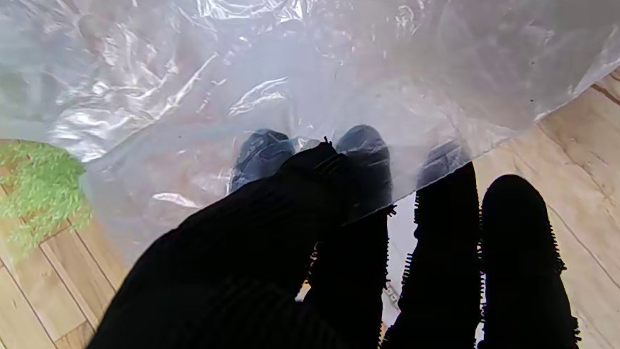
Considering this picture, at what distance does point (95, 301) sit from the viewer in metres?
0.33

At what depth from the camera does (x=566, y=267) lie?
23.3 centimetres

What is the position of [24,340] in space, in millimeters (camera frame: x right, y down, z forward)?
(-223, 129, 316)

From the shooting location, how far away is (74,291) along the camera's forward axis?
0.33m

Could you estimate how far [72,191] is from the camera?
0.34m

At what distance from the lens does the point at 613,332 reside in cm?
22.8

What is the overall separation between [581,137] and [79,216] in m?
0.36

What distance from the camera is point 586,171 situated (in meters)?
0.17

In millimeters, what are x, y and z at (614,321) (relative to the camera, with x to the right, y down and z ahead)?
(177, 85, 219)

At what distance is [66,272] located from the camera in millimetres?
328

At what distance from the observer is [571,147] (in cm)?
16.8

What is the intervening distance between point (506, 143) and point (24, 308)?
0.37 m

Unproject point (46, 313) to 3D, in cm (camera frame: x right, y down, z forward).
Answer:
(-20.9, 11.0, 32.1)

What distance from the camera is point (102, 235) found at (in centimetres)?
33.7
